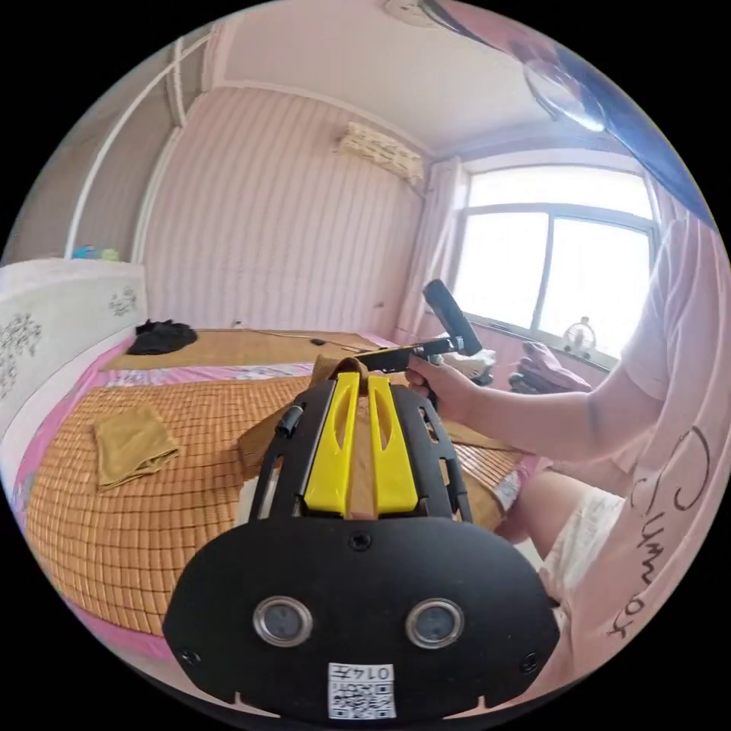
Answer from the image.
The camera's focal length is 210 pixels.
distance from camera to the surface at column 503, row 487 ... 52.1 cm
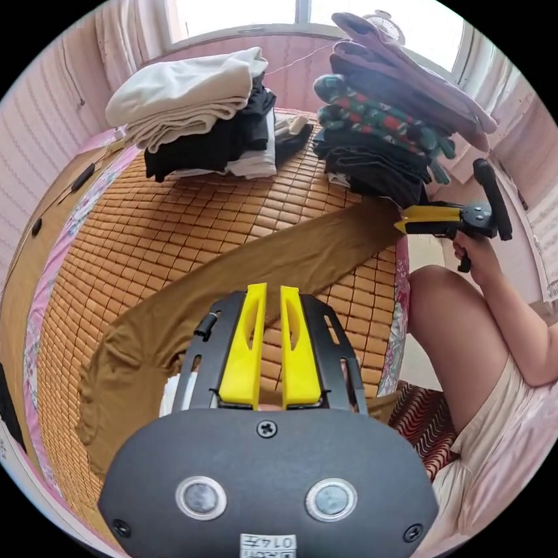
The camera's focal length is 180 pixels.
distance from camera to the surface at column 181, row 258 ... 29.8 cm
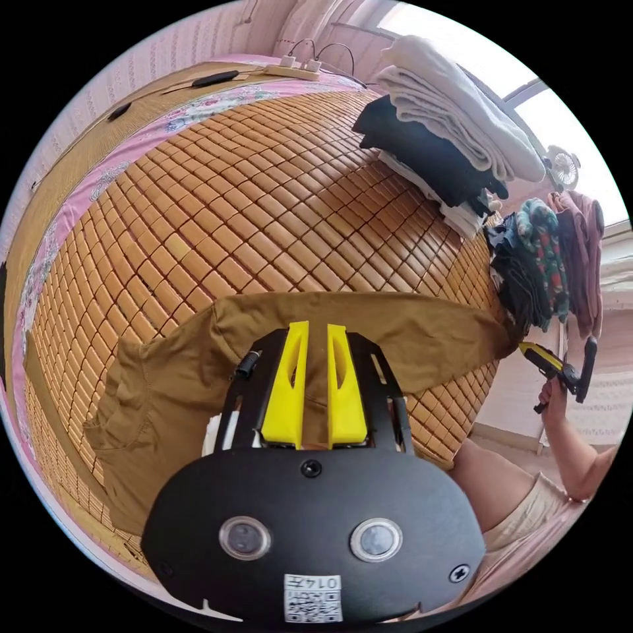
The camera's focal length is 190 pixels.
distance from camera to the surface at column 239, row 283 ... 19.2 cm
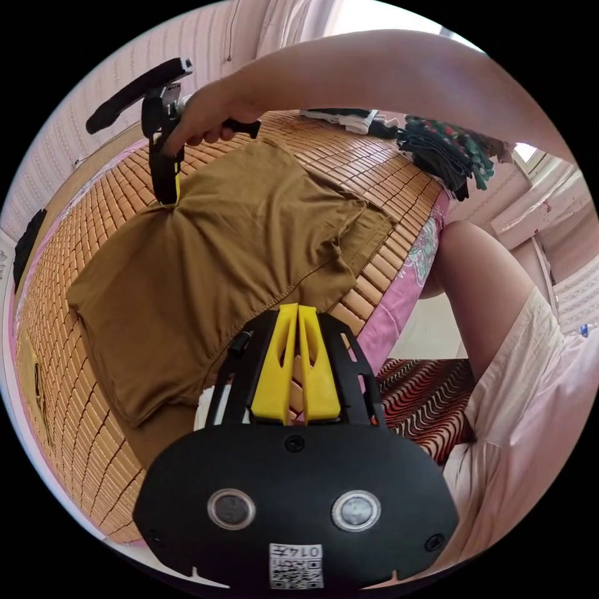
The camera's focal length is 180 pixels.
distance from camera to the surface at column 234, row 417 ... 5.6 cm
